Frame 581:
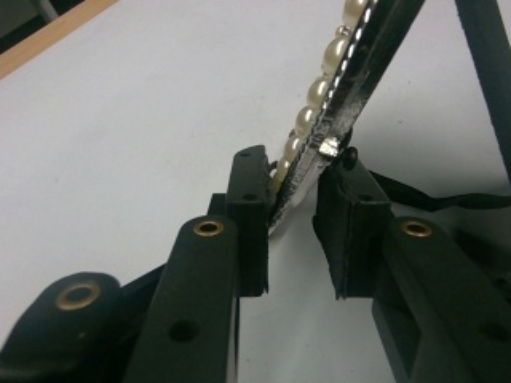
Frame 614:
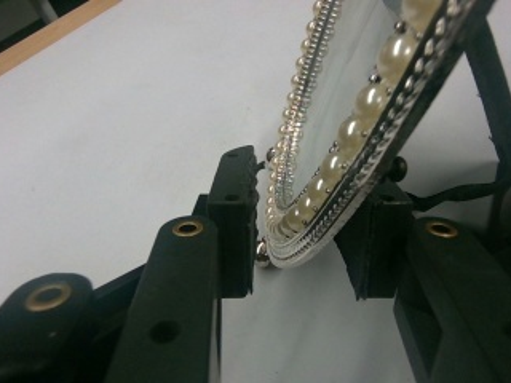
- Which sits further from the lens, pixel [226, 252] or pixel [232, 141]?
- Pixel [232, 141].
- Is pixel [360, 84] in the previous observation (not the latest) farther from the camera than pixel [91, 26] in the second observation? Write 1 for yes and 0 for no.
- 0
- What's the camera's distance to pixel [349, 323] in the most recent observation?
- About 0.131 metres.
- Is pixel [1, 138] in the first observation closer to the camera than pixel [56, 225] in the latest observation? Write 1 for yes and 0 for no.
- 0
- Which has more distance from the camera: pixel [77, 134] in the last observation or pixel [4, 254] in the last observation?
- Pixel [77, 134] in the last observation.
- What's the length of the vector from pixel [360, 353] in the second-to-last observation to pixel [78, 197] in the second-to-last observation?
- About 0.167 metres.
